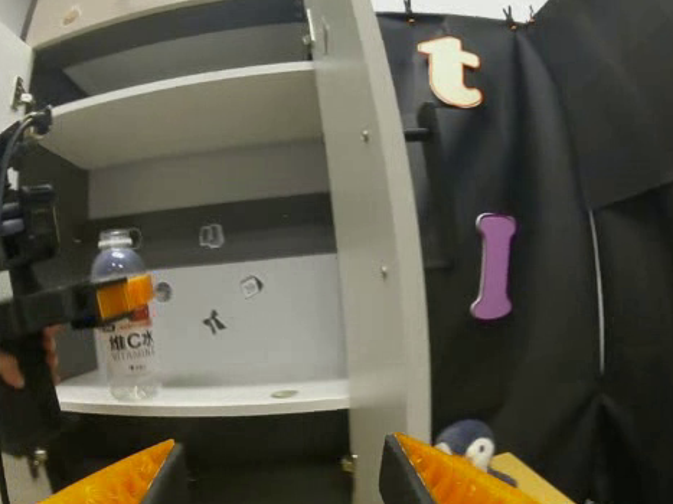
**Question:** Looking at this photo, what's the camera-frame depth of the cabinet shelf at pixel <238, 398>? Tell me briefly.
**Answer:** 51.5 centimeters from the camera.

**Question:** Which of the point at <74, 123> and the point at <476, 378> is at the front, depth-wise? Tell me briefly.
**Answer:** Looks like the point at <74, 123>.

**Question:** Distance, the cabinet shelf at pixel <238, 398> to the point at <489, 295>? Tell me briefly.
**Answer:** Around 77.5 centimeters.

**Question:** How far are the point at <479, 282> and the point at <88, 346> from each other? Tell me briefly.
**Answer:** Close to 93.6 centimeters.

